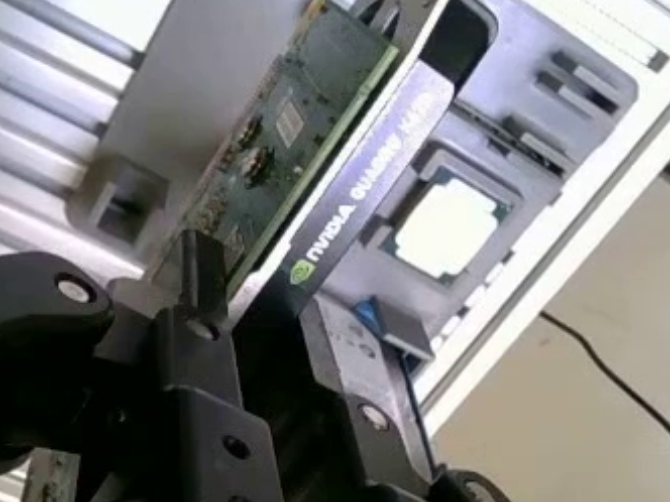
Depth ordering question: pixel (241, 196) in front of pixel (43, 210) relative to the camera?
yes

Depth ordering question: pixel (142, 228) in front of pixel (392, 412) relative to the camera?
no

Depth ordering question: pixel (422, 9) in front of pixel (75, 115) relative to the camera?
yes

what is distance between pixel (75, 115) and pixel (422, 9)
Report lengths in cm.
about 29.6 cm

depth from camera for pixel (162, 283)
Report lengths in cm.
about 13.6 cm

